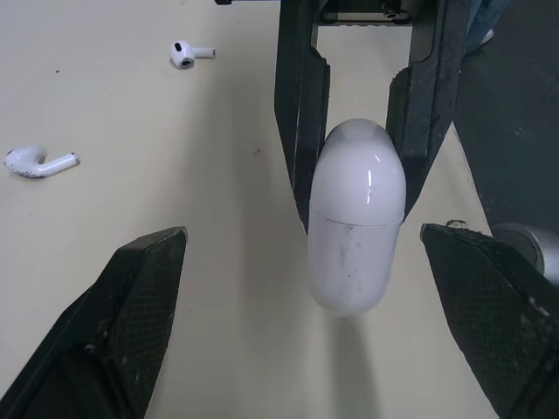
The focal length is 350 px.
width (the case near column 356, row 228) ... 2cm
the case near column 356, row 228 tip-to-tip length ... 5cm
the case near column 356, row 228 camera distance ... 8cm
